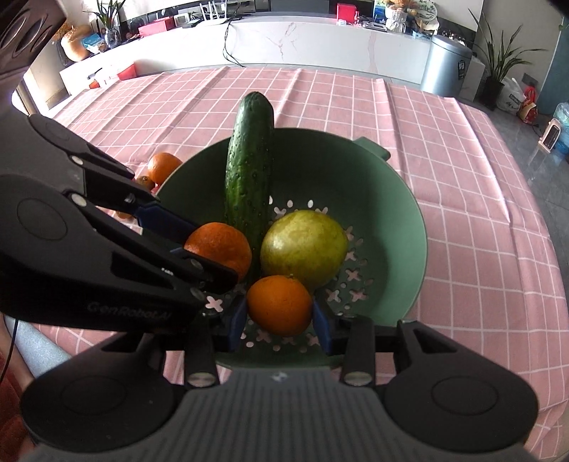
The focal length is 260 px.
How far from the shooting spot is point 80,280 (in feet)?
0.168

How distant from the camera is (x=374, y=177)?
0.205 meters

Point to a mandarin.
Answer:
[220,249]

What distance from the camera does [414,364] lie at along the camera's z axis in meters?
0.059

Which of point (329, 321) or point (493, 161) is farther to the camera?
point (493, 161)

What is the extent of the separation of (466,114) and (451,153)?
7.33 inches

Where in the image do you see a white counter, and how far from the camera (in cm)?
(320,39), 124.1 cm

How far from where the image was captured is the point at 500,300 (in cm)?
20.3

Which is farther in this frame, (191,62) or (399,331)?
(191,62)

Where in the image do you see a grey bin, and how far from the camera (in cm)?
(446,68), 97.9 cm

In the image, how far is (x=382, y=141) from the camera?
1.089ft

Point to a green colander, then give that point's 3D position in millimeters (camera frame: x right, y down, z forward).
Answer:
(391, 213), at (87, -21, 197)

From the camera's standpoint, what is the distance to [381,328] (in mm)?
90

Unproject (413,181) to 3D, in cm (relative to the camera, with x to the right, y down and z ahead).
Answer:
(16.1, -7.1, 29.1)

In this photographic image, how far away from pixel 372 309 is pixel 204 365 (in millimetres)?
149

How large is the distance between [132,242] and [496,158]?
0.505m

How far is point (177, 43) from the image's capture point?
1345 mm

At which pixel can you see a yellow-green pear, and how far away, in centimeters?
(304, 249), 18.0 centimeters

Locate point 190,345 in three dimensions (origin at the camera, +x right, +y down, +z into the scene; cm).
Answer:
(-2.8, 3.2, 7.4)

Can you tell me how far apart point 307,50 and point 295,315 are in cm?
169.3

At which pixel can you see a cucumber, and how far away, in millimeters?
[248,167], 195 millimeters

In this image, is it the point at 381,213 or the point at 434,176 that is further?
the point at 434,176

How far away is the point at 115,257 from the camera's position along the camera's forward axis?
2.80 inches
